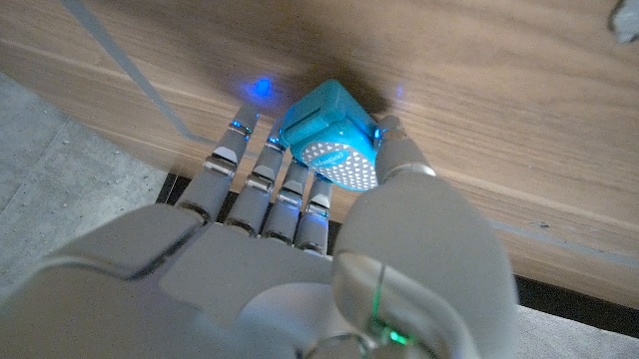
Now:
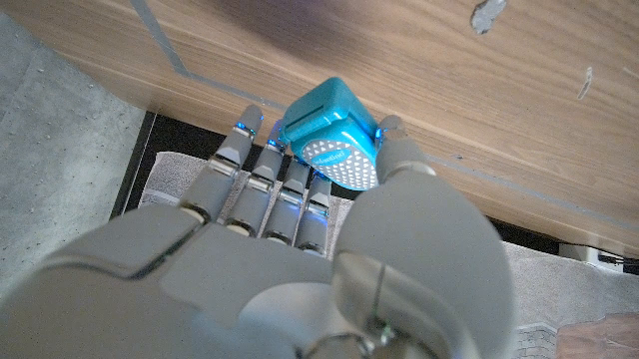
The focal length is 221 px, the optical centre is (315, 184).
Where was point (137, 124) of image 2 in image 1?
[160, 185]
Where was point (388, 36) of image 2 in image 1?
[439, 68]
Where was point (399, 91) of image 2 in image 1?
[454, 144]
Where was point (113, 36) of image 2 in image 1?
[119, 105]
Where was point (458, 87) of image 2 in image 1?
[559, 134]
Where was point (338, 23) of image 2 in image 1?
[360, 58]
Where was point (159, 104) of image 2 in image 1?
[179, 167]
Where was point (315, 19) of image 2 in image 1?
[325, 57]
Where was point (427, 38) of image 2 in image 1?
[510, 63]
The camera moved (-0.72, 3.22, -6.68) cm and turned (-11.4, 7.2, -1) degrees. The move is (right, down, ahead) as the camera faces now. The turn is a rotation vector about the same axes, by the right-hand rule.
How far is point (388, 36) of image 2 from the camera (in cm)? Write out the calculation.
Same point in image 1: (439, 68)
Lens distortion: small, but non-square pixels can throw off triangulation
Depth by eye ≈ 17.2 cm
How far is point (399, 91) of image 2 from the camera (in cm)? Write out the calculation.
Same point in image 1: (454, 144)
Lens distortion: small
Corrected for the turn = (454, 144) rotated by (11.4, -7.2, 1) degrees = (425, 103)
Parallax in x = 425 - 399 = 26 px
Pixels from centre = 425 - 315 = 110 px
Depth = (focal length × move right - pixels from centre × move ahead) / parallax = (221 × (-0.72) - 110 × (-6.68)) / 26 = (-159.12 - (-734.8)) / 26 = 575.68 / 26 = 22.1 cm
